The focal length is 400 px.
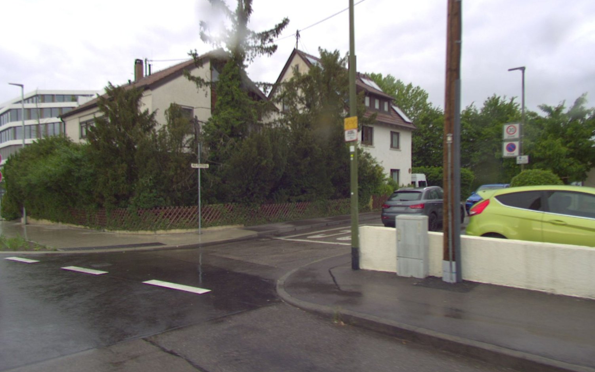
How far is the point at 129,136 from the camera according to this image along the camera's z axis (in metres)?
14.6

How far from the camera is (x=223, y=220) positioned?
14.9m

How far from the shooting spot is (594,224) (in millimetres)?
6098

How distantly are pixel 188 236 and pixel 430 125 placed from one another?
35550 millimetres

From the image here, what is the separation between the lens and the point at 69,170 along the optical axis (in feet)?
47.9

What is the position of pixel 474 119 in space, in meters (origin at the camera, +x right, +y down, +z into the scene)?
(17.97, -6.55, 40.56)

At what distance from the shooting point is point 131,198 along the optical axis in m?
15.4

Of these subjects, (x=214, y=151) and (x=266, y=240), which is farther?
(x=214, y=151)

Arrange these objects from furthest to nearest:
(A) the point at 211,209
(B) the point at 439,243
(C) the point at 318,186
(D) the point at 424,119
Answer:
(D) the point at 424,119 → (C) the point at 318,186 → (A) the point at 211,209 → (B) the point at 439,243

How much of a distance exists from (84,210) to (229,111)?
7415 millimetres

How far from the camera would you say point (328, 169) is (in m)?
19.0

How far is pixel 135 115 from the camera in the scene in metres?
15.2

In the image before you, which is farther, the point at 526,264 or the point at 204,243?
the point at 204,243

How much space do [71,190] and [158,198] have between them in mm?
4936

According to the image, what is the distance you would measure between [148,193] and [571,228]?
473 inches

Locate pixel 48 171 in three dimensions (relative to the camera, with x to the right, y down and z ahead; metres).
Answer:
(-10.34, -0.59, 16.27)

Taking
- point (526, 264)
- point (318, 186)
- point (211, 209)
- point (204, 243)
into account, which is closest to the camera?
point (526, 264)

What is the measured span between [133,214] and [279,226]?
574 cm

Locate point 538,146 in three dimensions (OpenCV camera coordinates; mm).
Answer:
(9319, -1493, 15464)

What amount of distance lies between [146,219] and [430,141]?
34.9m

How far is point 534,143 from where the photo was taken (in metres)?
15.3

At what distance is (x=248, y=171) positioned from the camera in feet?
48.7

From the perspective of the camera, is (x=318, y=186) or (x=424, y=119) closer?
(x=318, y=186)
